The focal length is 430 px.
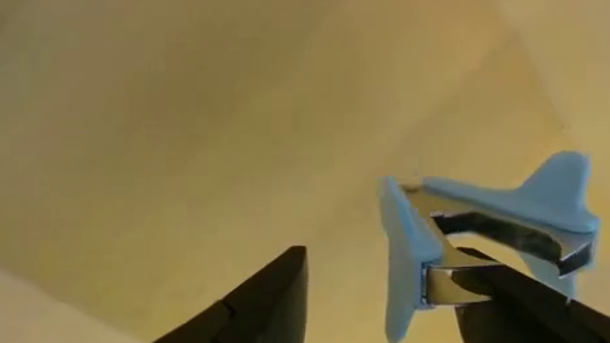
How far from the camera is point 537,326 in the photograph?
65 mm

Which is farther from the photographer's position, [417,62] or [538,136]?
[538,136]

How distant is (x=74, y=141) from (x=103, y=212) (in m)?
0.022

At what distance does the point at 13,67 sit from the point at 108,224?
4.8 centimetres

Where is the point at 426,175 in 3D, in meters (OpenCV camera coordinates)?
(0.043, 0.001, 0.149)

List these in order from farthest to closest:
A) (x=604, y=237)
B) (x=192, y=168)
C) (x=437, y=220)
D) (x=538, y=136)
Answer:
1. (x=604, y=237)
2. (x=538, y=136)
3. (x=192, y=168)
4. (x=437, y=220)

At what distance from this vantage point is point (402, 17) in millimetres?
126

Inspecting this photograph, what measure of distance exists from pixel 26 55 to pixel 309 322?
0.404 ft

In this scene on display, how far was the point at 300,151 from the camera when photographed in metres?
0.136

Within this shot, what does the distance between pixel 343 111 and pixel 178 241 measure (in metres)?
0.067

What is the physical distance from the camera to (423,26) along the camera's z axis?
0.422ft

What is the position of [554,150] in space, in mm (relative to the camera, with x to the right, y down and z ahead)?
(96, -8, 157)

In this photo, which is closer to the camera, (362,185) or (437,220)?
(437,220)

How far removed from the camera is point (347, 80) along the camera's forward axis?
130 mm

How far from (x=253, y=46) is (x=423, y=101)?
57 millimetres

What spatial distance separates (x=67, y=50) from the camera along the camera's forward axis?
112mm

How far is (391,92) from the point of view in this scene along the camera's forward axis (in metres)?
0.135

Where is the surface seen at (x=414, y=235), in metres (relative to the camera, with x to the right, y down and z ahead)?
(0.025, 0.014, 0.093)

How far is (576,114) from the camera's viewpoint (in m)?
0.153

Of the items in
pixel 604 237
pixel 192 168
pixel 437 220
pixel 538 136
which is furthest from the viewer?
pixel 604 237

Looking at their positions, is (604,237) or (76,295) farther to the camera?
(604,237)

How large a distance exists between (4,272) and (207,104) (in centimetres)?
7.7

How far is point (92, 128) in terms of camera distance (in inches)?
4.74
